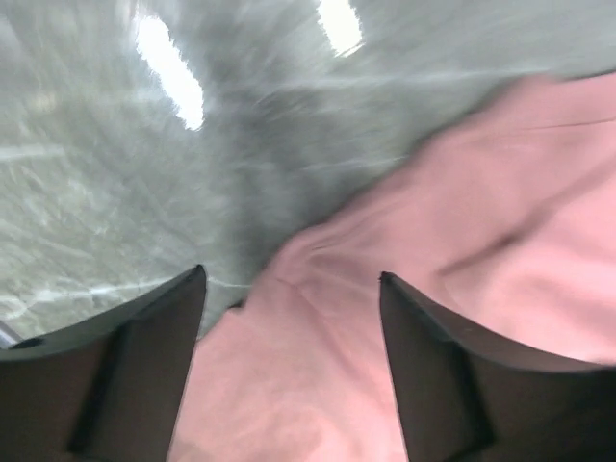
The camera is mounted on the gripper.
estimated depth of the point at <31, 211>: 183 millimeters.
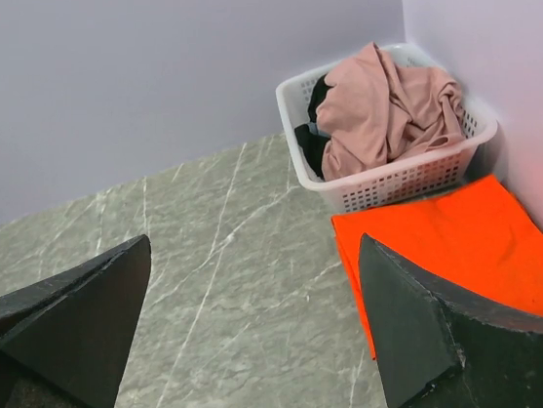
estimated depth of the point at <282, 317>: 500 millimeters.
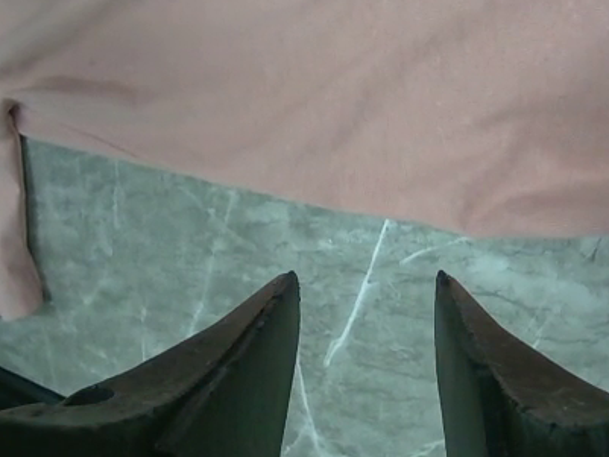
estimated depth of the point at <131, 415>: 67 millimeters.
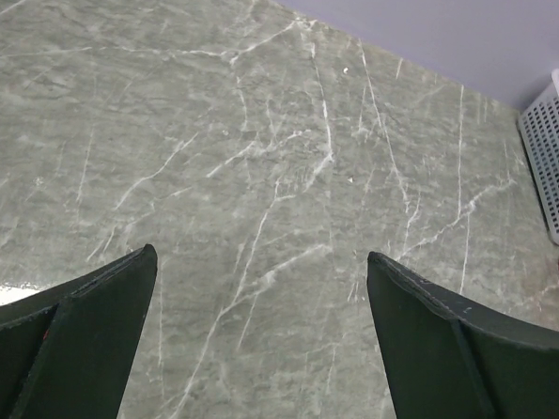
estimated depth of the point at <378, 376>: 402 millimeters.
